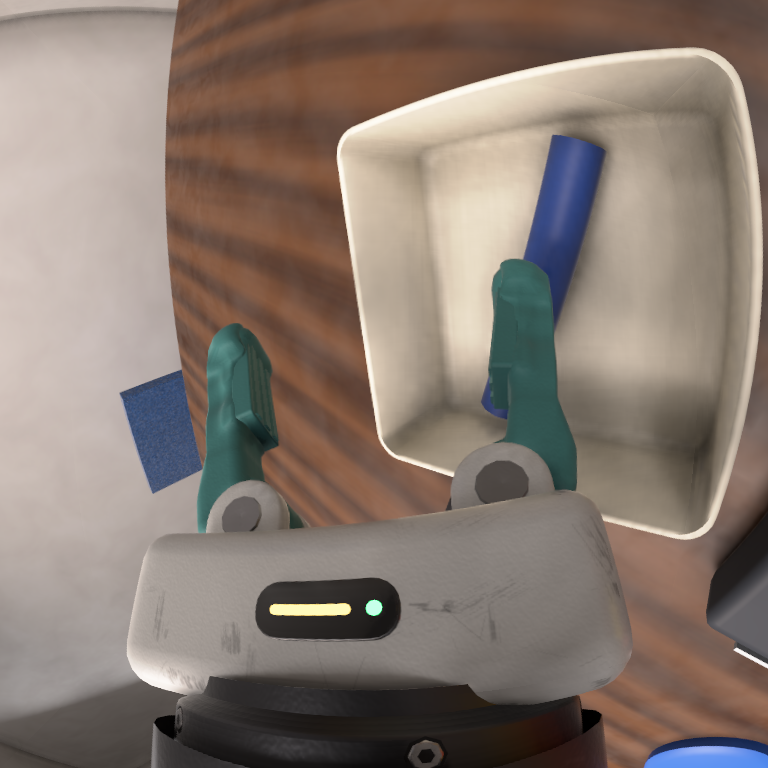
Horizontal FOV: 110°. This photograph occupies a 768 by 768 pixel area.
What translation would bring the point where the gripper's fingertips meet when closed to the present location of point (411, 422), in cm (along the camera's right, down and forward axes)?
(1.6, 3.8, 5.6)

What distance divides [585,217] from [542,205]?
0.01m

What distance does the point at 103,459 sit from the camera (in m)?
1.40

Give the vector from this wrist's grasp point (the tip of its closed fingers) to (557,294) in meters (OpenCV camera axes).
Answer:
(0.064, -0.011, 0.008)

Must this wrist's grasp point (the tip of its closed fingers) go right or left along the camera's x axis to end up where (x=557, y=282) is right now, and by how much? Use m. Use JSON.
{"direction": "right", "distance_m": 0.063}

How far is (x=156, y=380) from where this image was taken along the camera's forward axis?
42.70 inches

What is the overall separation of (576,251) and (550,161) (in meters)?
0.03

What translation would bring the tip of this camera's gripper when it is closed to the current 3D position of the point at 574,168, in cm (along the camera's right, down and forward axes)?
(6.4, -4.8, -1.7)

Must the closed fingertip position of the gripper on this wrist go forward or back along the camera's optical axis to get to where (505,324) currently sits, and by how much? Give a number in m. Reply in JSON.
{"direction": "back", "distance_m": 0.029}

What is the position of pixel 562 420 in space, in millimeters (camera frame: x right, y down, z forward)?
(35, 7, 72)

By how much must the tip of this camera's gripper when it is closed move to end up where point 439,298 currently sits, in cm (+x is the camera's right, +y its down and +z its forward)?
(2.9, -1.9, 5.8)

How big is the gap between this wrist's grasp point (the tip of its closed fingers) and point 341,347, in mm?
131

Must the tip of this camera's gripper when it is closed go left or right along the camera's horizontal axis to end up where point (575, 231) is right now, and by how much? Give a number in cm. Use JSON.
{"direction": "right", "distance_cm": 6.7}

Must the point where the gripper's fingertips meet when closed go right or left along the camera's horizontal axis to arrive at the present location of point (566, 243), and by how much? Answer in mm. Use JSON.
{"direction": "right", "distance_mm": 64}

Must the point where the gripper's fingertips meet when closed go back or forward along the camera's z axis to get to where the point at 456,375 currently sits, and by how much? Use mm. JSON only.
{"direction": "forward", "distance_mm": 70}

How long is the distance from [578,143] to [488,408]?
107 mm

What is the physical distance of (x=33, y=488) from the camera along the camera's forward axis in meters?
1.16

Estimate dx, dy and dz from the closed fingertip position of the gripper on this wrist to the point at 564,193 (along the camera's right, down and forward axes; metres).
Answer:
(0.062, -0.041, -0.011)

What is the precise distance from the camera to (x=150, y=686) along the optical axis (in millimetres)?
2168

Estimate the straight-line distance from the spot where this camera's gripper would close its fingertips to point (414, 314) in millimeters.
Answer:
51
